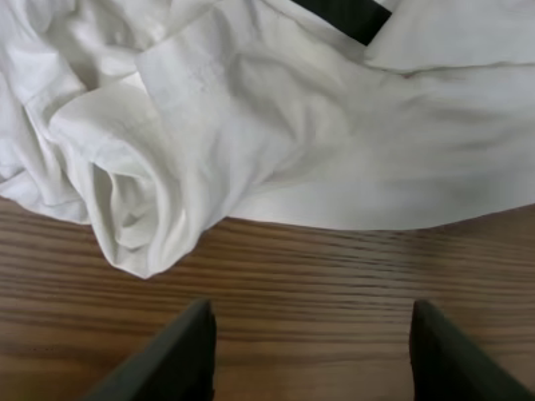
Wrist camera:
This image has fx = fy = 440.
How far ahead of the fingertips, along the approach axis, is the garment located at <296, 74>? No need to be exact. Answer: Moving straight along its axis, the tool tip reaches the level of the garment located at <296, 74> after 14 centimetres.
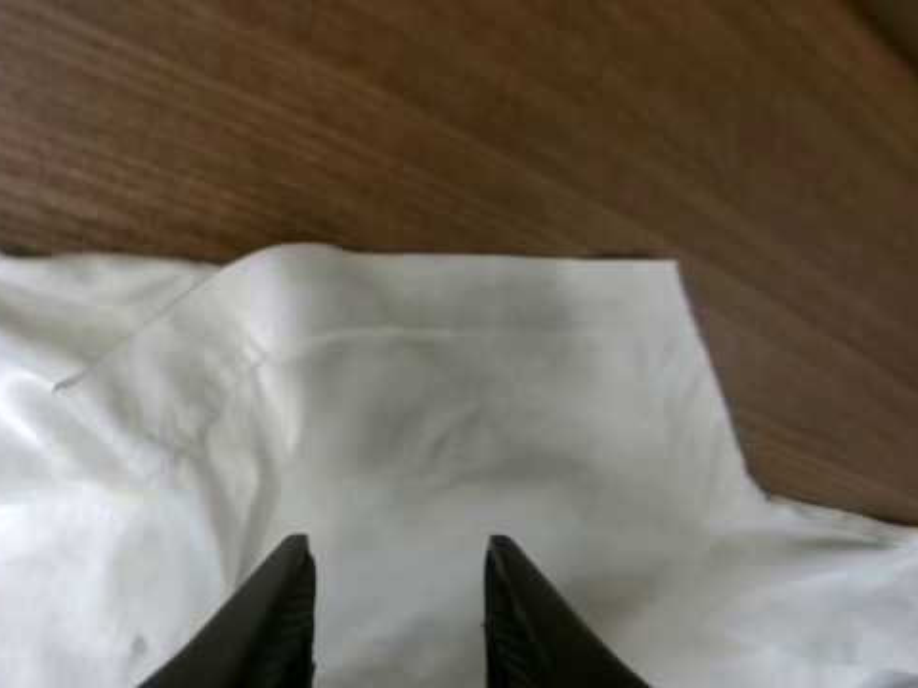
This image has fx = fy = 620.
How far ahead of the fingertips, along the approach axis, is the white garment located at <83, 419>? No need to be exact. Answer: Moving straight along its axis, the tool tip reaches the level of the white garment located at <83, 419> after 4 centimetres.
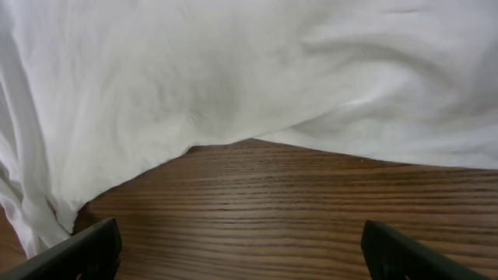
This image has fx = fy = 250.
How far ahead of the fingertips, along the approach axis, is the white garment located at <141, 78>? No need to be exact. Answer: Moving straight along its axis, the tool tip reaches the level of the white garment located at <141, 78> after 12 centimetres.
